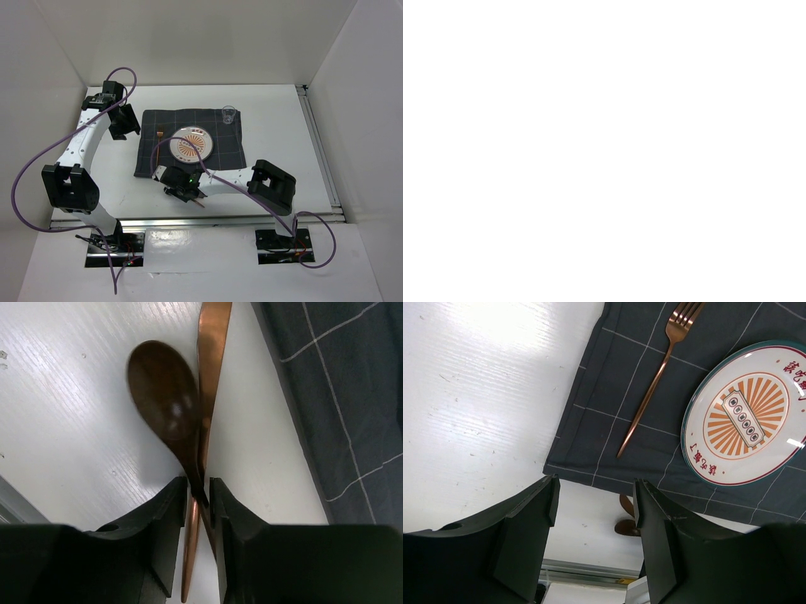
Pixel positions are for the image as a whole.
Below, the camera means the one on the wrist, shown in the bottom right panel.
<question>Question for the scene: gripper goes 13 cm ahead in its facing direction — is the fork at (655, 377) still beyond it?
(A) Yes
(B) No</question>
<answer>A</answer>
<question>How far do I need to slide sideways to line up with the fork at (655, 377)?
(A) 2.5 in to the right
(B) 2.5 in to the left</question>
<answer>A</answer>
